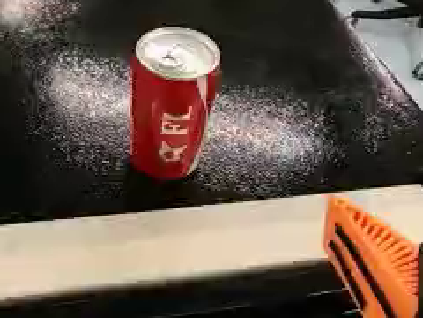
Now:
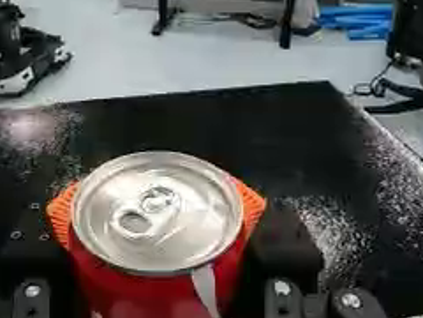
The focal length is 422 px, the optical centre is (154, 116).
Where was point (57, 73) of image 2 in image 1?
out of view
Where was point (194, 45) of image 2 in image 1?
out of view
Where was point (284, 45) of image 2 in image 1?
out of view
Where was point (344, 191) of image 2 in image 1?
[303, 85]
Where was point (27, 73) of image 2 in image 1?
out of view
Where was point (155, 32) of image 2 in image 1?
out of view
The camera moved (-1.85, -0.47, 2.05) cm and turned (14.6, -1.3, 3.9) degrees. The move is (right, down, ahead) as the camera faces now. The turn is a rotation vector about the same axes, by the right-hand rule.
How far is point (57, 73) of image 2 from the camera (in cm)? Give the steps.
Same point in image 1: out of view, so can't triangulate
Estimated depth ≈ 240.8 cm
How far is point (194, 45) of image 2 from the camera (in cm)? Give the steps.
Same point in image 1: out of view, so can't triangulate
Estimated depth ≈ 279.6 cm
